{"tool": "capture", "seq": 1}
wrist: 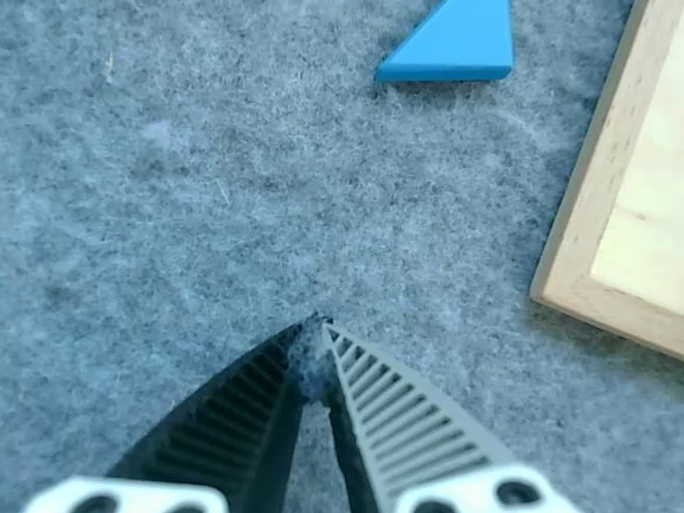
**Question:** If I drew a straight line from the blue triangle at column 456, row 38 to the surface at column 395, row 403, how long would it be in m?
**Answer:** 0.088

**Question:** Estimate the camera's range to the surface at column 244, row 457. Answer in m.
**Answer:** 0.089

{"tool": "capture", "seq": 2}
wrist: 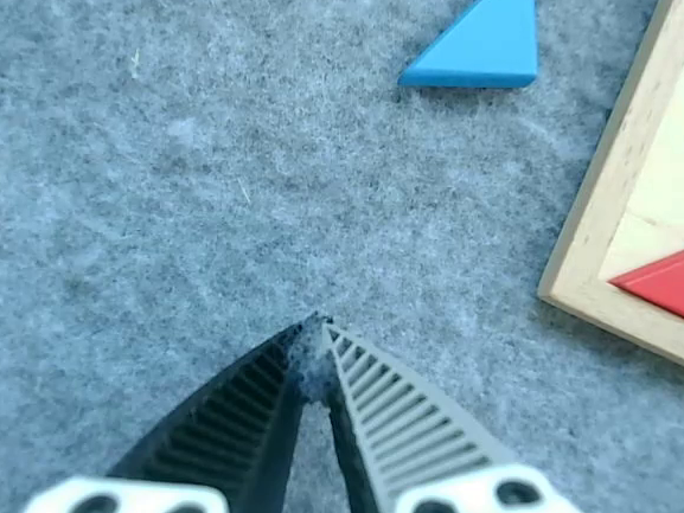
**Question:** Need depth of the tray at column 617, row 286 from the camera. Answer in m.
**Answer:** 0.129

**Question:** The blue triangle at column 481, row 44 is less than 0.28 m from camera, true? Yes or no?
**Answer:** yes

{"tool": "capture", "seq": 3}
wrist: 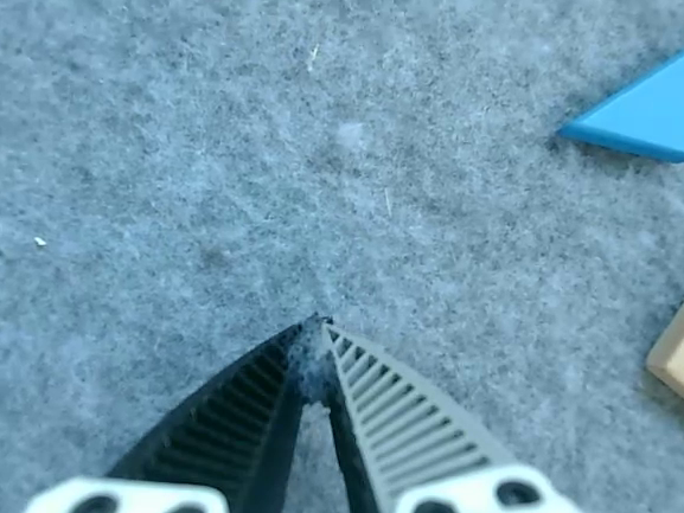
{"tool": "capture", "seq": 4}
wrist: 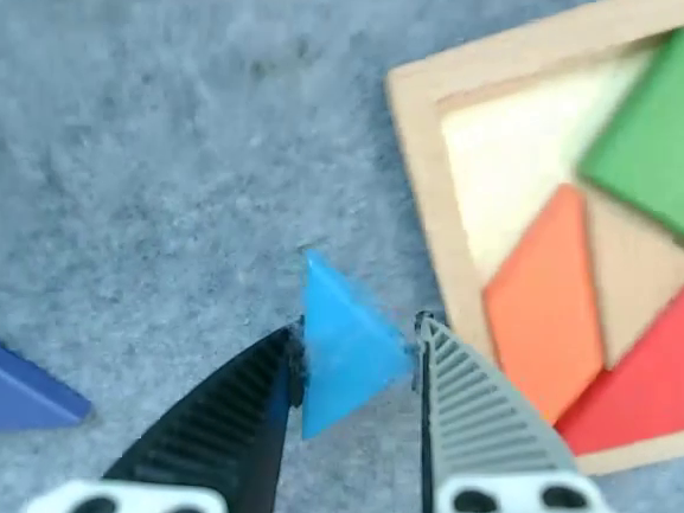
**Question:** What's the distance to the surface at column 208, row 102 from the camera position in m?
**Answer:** 0.126

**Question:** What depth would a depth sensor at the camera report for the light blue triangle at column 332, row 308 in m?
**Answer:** 0.123

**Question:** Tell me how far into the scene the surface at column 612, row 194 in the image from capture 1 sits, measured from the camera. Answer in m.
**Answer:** 0.129

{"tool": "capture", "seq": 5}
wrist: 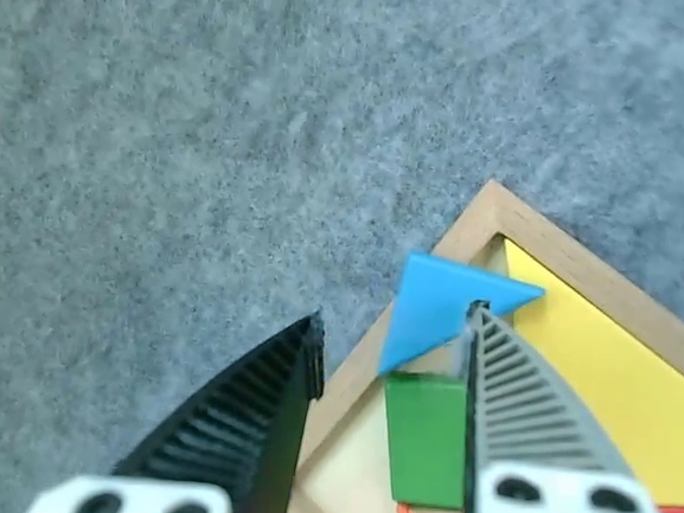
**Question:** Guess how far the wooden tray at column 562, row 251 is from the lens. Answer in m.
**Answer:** 0.132

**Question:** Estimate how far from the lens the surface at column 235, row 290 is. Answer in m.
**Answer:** 0.170

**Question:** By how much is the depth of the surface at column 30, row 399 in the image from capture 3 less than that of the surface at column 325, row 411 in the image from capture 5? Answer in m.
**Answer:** 0.032

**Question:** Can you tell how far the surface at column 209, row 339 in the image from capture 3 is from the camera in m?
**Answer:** 0.128

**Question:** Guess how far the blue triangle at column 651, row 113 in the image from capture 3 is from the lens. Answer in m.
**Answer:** 0.130

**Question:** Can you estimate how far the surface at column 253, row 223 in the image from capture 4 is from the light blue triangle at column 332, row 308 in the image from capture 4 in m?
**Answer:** 0.032

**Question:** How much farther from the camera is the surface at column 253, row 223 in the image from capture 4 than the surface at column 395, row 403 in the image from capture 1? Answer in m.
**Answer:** 0.040

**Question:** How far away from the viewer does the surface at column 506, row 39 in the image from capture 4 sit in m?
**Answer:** 0.110

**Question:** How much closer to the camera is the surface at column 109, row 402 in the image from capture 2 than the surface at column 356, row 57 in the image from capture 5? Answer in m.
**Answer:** 0.023

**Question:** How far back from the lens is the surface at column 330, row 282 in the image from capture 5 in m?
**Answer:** 0.160

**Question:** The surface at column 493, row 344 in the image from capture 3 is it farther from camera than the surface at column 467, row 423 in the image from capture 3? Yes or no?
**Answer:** yes

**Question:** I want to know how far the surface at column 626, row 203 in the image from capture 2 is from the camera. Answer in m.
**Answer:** 0.128

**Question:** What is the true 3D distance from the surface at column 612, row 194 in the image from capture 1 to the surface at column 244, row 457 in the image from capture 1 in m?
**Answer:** 0.102

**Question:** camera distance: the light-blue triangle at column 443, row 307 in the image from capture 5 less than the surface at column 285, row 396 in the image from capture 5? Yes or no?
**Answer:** no

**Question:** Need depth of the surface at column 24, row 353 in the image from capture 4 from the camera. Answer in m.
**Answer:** 0.155

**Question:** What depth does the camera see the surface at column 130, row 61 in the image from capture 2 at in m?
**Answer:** 0.133

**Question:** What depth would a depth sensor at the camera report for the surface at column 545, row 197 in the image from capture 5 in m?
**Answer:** 0.140

